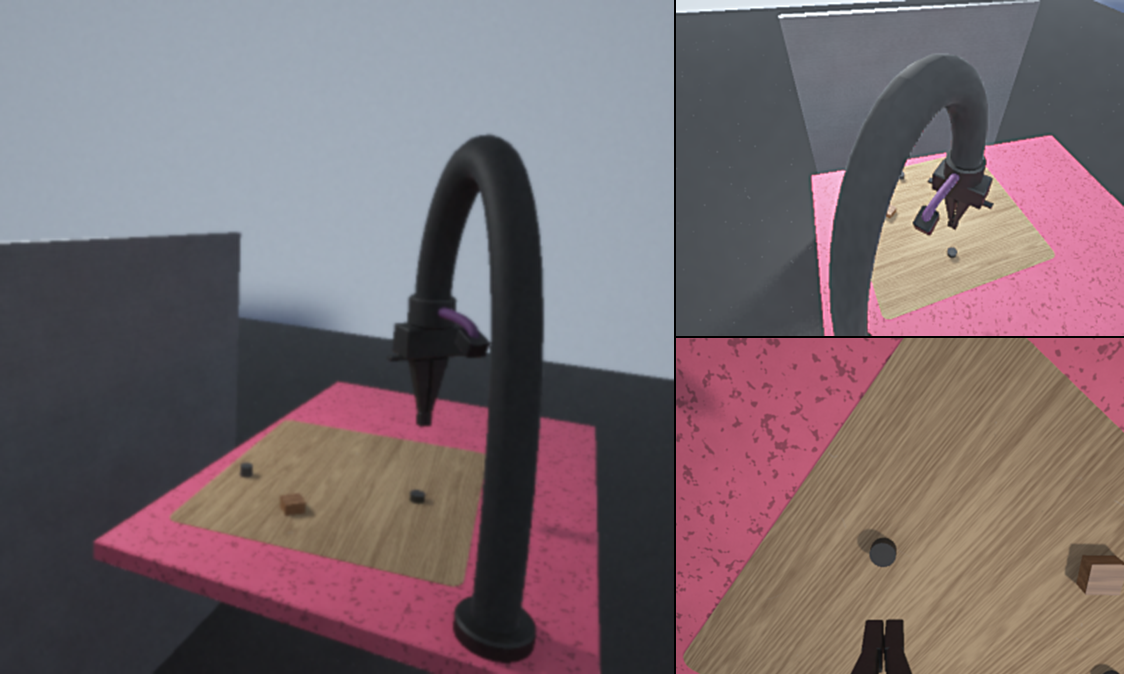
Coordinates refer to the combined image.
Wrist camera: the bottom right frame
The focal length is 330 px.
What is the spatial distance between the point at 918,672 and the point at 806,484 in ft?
0.78

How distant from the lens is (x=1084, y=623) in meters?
0.33

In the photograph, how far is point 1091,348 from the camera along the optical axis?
10.02 inches

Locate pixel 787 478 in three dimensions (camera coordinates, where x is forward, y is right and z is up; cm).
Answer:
(29.5, -10.0, 2.4)

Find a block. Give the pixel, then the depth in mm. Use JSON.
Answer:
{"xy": [1102, 575], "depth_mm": 294}

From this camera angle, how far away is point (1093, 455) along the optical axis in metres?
0.28

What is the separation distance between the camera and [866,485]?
293mm

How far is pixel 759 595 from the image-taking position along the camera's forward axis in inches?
13.10

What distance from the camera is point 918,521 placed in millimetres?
302

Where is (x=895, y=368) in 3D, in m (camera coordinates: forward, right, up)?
(0.262, -0.004, 0.108)

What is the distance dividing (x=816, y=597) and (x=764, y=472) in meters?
0.13

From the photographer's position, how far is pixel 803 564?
32.0cm

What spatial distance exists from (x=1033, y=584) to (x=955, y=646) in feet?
0.35

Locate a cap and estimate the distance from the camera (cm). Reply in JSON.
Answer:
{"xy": [883, 552], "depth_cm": 29.9}

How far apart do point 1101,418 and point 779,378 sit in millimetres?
263

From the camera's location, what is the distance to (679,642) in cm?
35.6
